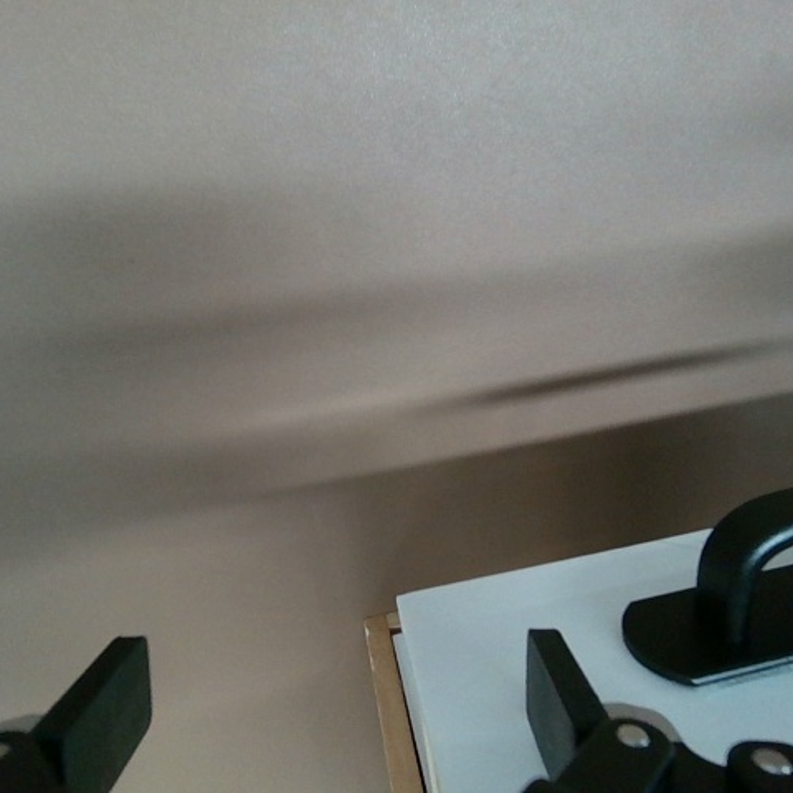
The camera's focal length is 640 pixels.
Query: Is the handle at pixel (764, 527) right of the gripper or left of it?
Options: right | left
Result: right
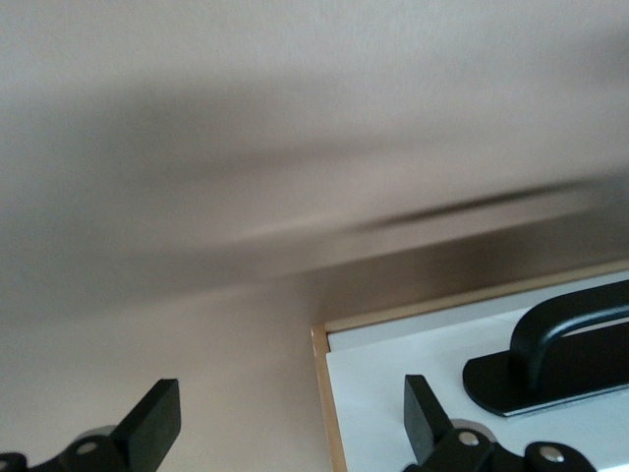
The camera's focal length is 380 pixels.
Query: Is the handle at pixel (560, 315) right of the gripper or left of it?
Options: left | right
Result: right
